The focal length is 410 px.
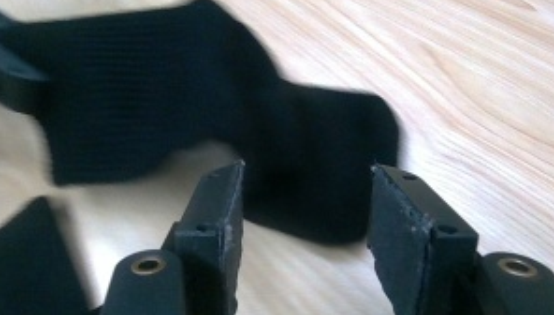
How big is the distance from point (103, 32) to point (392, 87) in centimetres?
14.0

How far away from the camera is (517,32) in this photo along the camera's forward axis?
0.725 feet

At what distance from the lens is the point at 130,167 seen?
179 millimetres

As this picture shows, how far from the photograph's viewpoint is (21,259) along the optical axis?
0.19 metres

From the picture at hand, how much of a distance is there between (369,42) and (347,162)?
8.5cm

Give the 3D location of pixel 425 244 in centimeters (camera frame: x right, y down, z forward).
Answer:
(2.7, 1.6, 7.4)

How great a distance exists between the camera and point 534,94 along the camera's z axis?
198mm

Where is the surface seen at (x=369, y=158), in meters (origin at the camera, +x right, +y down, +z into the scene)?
(0.042, 0.001, 0.186)

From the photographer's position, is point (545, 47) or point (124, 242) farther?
point (545, 47)

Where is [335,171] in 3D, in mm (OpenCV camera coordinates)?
(26, 6, 183)

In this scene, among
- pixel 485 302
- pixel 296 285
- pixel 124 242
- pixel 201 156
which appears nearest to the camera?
pixel 485 302

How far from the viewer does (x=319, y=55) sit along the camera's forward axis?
0.769 ft

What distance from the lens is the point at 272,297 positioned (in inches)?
6.47

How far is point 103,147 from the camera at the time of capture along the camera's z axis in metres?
0.18

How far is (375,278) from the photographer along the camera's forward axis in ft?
0.53

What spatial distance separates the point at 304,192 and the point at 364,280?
0.04 m

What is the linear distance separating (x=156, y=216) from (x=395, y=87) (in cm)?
13.7

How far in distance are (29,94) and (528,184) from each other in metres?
0.21

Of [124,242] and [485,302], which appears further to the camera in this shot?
[124,242]

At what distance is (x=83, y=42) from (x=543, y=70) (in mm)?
216

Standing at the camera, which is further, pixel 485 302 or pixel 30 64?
pixel 30 64

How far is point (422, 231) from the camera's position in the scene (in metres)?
0.07

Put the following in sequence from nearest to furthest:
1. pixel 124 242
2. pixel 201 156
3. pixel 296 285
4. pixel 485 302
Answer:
pixel 485 302 → pixel 296 285 → pixel 124 242 → pixel 201 156
